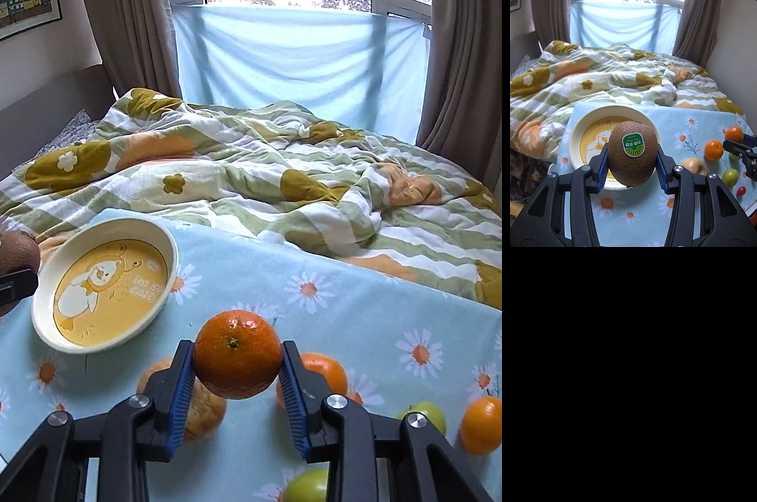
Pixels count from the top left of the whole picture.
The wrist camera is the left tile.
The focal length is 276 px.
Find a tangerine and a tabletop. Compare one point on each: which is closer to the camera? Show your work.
Tangerine: at (238, 354), depth ≈ 9.8 cm
Tabletop: at (346, 296), depth ≈ 28.9 cm
Depths: 9.8 < 28.9
Answer: tangerine
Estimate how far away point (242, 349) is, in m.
0.10
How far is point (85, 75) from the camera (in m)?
1.04
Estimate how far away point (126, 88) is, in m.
1.21
